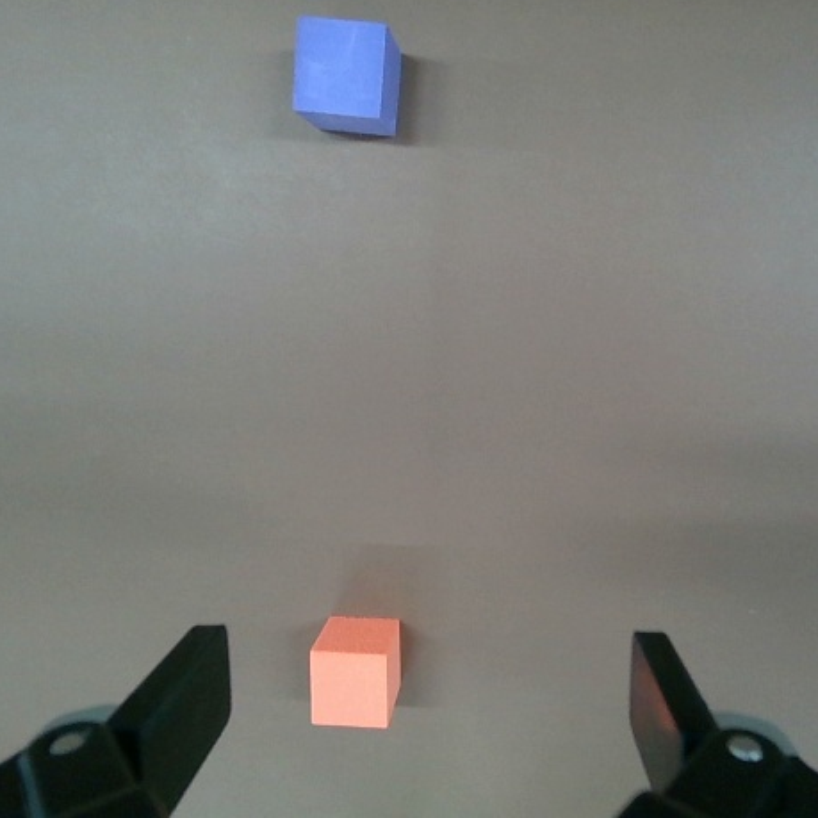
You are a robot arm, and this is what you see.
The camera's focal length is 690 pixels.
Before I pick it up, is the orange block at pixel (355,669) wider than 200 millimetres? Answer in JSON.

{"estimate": false}

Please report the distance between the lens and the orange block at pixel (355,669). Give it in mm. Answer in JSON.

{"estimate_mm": 531}

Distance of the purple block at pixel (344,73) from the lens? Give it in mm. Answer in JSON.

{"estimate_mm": 452}

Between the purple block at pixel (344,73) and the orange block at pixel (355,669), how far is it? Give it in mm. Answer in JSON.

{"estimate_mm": 431}

